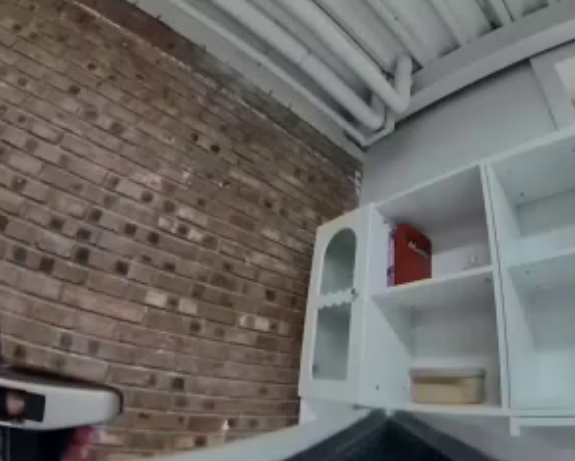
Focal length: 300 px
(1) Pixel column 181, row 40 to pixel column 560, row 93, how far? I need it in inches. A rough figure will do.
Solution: approx 63 inches
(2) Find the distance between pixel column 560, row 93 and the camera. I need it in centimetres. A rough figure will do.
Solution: The camera is 84 centimetres from pixel column 560, row 93.
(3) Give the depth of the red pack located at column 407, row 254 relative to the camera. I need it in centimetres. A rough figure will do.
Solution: I'd say 90 centimetres.
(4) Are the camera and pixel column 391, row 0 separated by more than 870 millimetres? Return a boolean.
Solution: true
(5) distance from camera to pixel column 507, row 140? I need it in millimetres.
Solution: 993 millimetres, roughly.
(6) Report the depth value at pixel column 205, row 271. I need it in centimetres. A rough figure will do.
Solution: It's 104 centimetres away.
